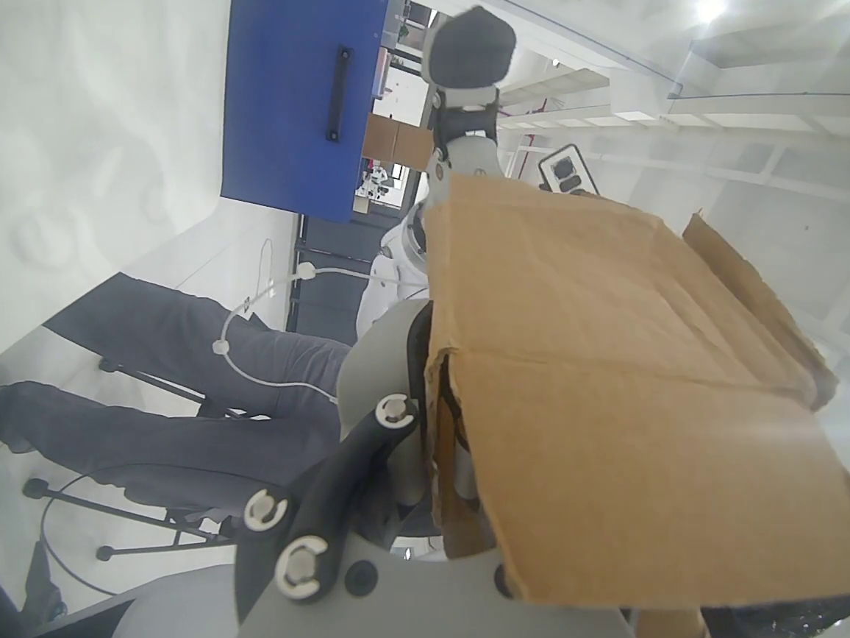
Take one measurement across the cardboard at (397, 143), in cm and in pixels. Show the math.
Physical size ≈ 7.8 cm
Edges: (393, 162), (403, 123)
Apparent size = √((403 - 393)² + (162 - 123)²) = 40 px
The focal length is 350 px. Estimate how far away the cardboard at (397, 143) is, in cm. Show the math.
Distance from the camera = focal length × physical size / apparent size = 350 × 7.8 / 40 = 68.2 cm
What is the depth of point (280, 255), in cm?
424.0
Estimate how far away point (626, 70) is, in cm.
534.3
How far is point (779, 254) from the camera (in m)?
4.175
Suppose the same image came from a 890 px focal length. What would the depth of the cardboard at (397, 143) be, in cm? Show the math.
Distance from the camera = focal length × physical size / apparent size = 890 × 7.8 / 40 = 173.6 cm
